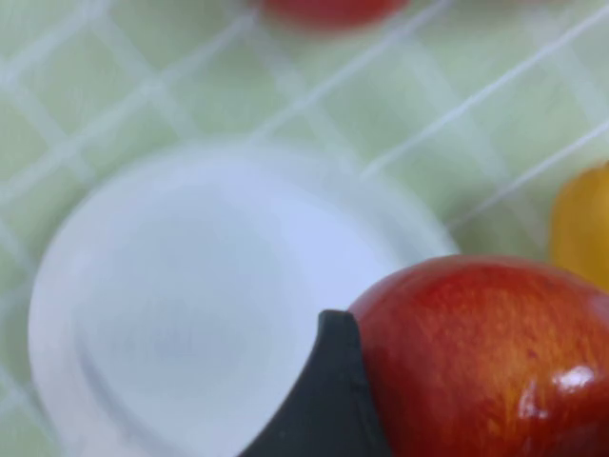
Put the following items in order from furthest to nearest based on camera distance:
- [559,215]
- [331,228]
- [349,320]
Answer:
[331,228]
[559,215]
[349,320]

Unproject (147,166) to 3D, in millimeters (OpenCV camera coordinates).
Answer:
(-62, -28, 233)

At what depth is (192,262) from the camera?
25.7 cm

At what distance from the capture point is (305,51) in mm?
241

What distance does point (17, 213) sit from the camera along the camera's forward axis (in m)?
0.262

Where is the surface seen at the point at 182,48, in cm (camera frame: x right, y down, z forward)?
(-5.0, -8.0, 24.5)

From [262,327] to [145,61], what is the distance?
4.99 inches

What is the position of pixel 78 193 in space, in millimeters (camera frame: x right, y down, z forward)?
(-99, -19, 258)

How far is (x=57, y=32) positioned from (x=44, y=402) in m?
0.160

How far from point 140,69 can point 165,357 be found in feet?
0.423

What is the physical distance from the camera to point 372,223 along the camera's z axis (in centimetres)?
24.6

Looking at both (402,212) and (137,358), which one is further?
(137,358)

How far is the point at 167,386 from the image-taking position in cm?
27.0

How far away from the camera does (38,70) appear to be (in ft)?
0.820

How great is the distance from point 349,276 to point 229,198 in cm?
6.3

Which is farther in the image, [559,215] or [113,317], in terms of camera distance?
[113,317]

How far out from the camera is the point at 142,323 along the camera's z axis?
0.867ft

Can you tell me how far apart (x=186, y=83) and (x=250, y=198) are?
0.056 metres

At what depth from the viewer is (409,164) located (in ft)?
0.810

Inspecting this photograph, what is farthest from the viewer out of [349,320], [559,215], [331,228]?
[331,228]

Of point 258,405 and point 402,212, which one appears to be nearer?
point 402,212

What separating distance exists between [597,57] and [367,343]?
19.4 centimetres

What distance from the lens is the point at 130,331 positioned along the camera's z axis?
0.871 feet
